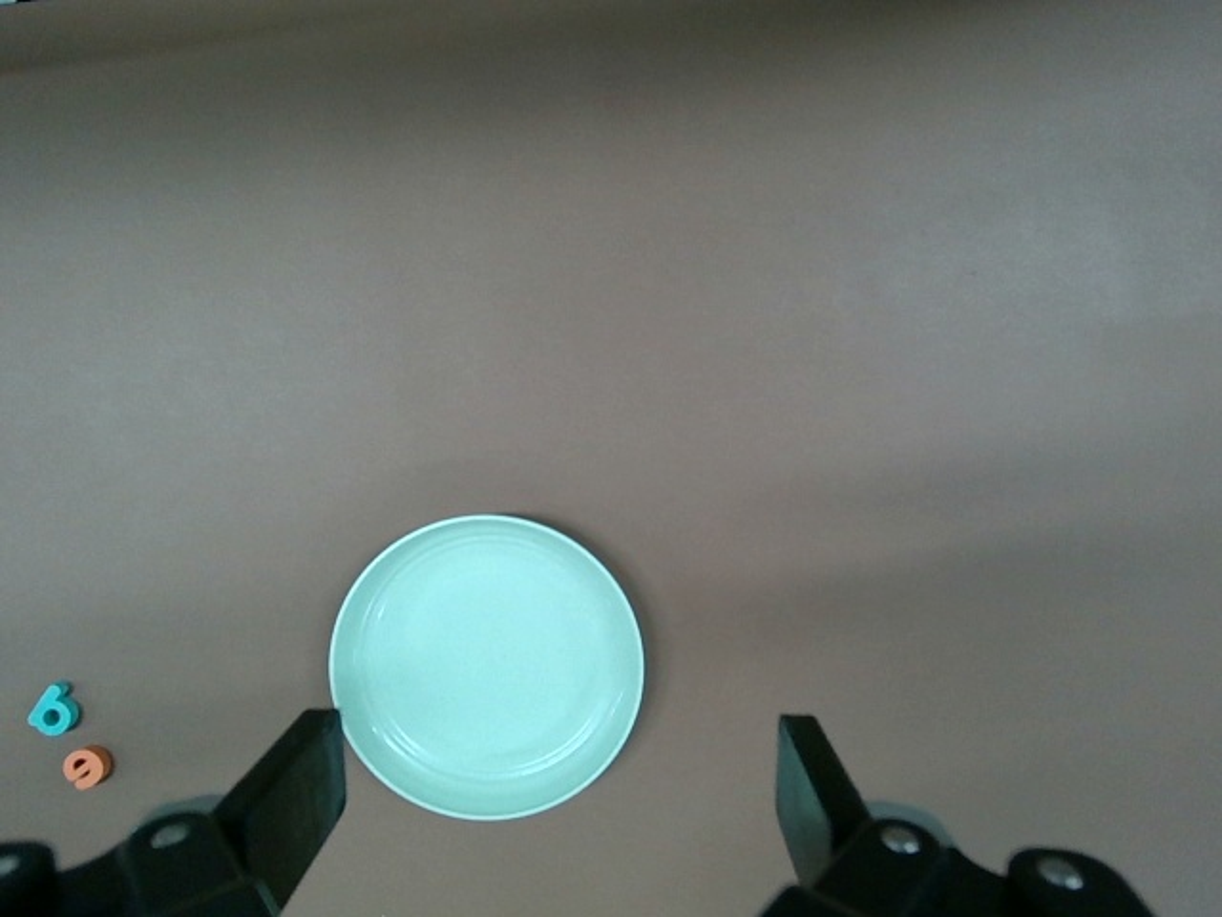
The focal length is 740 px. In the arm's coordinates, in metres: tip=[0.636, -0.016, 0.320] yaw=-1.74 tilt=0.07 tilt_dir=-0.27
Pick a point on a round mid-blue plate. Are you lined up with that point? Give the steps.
Round mid-blue plate: pixel (489, 658)
Where the gripper would land: (591, 530)
Offset right in the image ~ -0.069 m
Offset up in the image ~ -0.083 m
Image right, in the arm's axes = (cos(yaw), sin(yaw)) = (cos(-1.74), sin(-1.74)) = (-0.168, -0.986)
Image up, in the arm's axes = (-sin(yaw), cos(yaw)) = (0.986, -0.168)
Move = offset right * image right + offset up * image up = -0.069 * (-0.168, -0.986) + (-0.083) * (0.986, -0.168) = (-0.070, 0.082) m
Target = tip + move = (0.636, -0.016) + (-0.070, 0.082) = (0.566, 0.066) m
Length of the move = sqrt((-0.070)**2 + 0.082**2) = 0.108 m
Lined up (within 0.02 m)? 0.108 >= 0.02, so no
